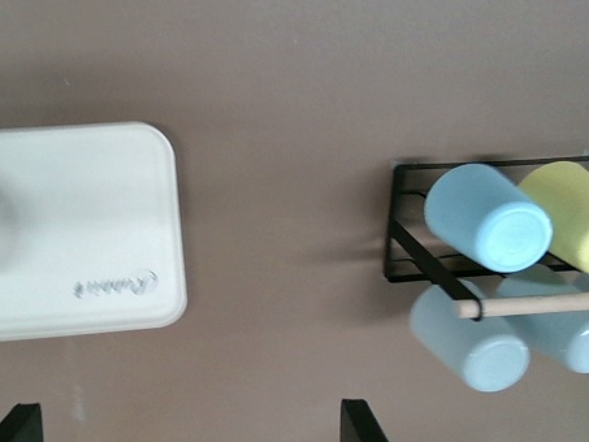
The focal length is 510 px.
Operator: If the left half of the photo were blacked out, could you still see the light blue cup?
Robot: yes
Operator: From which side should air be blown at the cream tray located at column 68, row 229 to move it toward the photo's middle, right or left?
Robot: left
